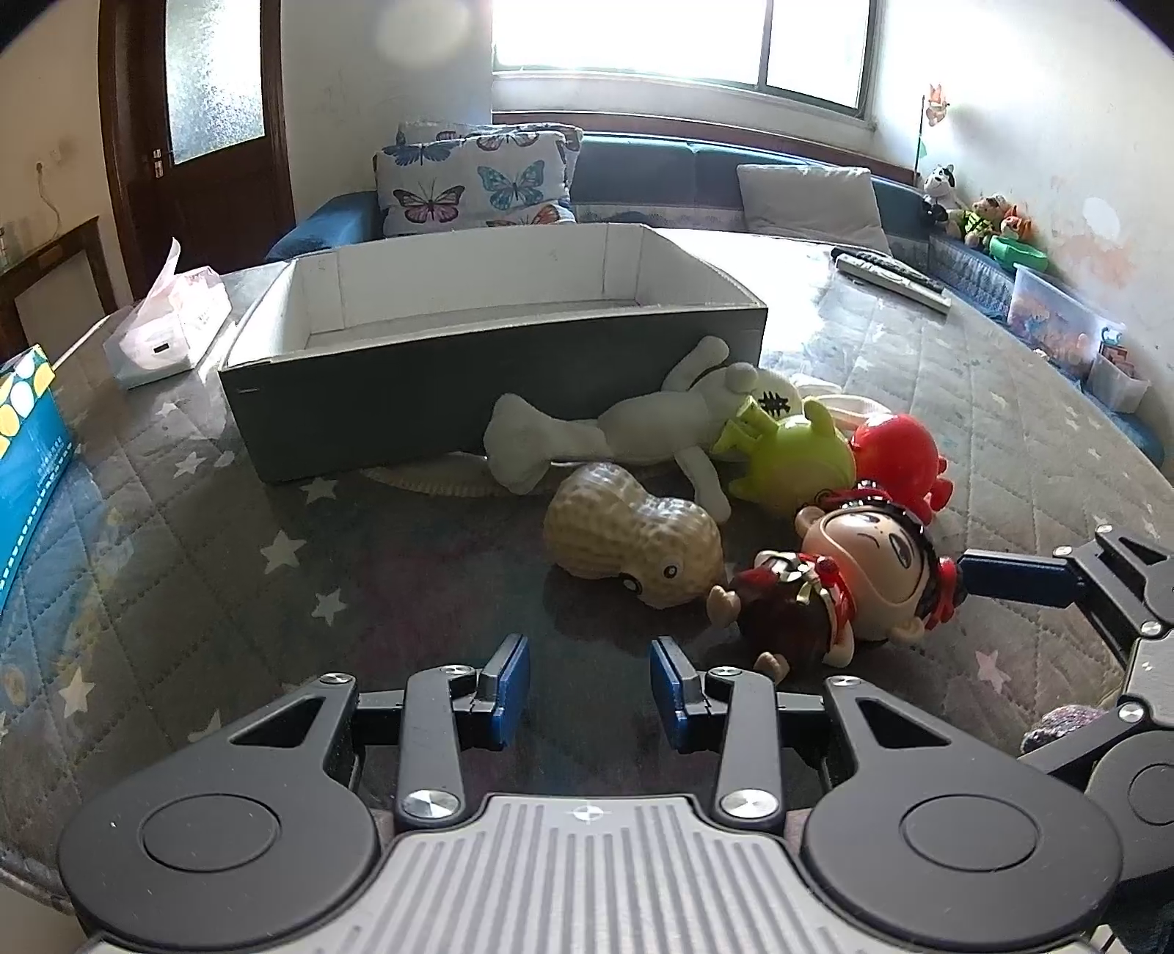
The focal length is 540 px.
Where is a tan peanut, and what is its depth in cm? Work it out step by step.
Position in the image: (639, 544)
Edges: (551, 499), (718, 581)
Size in the image = √((718 - 551)² + (581 - 499)²) = 186 px
True size ≈ 6.9 cm
Depth = focal length × true size / size in the image = 540 × 6.9 / 186 = 20.0 cm
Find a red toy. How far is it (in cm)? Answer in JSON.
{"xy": [899, 452], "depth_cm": 23.7}
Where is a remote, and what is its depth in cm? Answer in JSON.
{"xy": [892, 276], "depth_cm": 57.2}
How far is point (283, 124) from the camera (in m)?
1.363
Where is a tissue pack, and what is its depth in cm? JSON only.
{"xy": [166, 323], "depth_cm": 31.5}
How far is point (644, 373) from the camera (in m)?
0.271
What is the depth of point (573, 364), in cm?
25.4
